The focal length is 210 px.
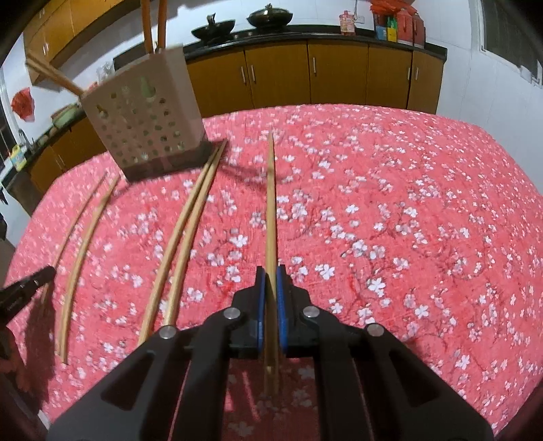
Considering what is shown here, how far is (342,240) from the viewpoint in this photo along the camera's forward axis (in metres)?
0.144

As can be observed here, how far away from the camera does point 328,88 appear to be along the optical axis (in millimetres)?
1124

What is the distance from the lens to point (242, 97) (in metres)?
1.143

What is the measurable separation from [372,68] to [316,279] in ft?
4.951

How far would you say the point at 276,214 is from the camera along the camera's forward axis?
16.7cm

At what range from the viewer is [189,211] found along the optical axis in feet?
0.603

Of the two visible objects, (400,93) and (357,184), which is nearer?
(357,184)

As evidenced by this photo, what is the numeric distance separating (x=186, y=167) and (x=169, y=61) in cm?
13.0

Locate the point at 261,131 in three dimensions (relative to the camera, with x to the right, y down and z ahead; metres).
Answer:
(-0.012, -0.121, 0.265)

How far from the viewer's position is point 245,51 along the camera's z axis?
912 mm

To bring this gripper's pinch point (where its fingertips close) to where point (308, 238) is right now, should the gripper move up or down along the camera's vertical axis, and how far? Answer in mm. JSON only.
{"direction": "up", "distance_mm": 24}

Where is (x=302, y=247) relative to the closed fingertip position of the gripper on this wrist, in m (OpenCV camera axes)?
(0.021, -0.018, 0.015)

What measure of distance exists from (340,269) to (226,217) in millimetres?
98

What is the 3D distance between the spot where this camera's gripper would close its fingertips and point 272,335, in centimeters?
3.7

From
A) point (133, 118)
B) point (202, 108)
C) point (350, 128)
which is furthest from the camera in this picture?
point (202, 108)

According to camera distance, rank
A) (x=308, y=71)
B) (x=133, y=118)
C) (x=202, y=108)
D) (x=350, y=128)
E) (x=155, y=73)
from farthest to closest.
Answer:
(x=202, y=108) → (x=308, y=71) → (x=350, y=128) → (x=133, y=118) → (x=155, y=73)

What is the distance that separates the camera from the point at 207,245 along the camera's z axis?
15.6 cm

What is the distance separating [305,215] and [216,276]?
0.269 feet

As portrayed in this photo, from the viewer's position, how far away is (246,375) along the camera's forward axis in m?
0.094

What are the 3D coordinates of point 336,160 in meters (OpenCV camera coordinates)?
(0.070, -0.065, 0.207)

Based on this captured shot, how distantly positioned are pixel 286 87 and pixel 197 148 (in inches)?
46.92

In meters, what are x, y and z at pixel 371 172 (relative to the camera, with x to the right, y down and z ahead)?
(0.101, -0.049, 0.189)

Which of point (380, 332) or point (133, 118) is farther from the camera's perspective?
point (133, 118)

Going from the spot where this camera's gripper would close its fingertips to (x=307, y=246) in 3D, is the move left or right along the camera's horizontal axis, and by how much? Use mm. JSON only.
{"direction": "right", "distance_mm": 25}

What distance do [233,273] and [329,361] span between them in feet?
0.314

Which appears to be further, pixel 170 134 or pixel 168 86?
pixel 170 134

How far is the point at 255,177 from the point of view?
0.201 m
